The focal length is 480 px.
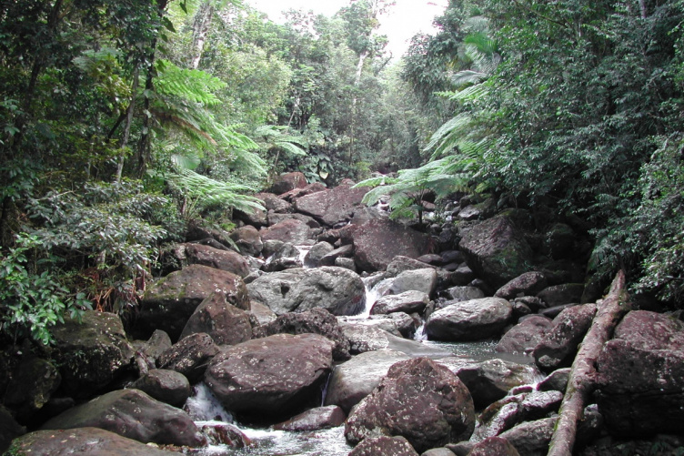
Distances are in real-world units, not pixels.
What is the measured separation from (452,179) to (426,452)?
9.40m

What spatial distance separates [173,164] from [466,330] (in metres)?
6.83

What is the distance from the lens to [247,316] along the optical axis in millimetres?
7105

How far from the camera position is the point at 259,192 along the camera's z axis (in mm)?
20562

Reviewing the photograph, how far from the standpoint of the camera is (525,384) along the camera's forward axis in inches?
213

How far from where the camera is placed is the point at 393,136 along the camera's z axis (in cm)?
2734

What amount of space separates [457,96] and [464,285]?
199 inches

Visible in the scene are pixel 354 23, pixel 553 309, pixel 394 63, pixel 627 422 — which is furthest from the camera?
pixel 394 63

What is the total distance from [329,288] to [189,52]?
7043 millimetres

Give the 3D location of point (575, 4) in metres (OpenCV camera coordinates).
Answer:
(4.05, -3.89, 8.36)

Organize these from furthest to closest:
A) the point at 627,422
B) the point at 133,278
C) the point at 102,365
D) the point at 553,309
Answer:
the point at 553,309
the point at 133,278
the point at 102,365
the point at 627,422

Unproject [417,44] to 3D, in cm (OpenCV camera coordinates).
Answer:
(301, -729, 1911)

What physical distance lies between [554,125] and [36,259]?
8.11 meters

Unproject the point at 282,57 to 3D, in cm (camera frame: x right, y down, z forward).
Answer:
(-285, -814, 2303)

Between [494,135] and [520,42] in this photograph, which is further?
[494,135]

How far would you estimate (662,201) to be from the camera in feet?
18.5

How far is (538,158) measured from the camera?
839 cm

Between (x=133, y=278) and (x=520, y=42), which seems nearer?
(x=133, y=278)

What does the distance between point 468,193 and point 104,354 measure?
1271cm

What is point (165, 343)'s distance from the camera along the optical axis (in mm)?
6488

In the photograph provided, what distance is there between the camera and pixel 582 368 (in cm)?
464

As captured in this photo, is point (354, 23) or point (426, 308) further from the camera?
point (354, 23)

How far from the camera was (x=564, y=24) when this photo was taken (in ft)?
28.9
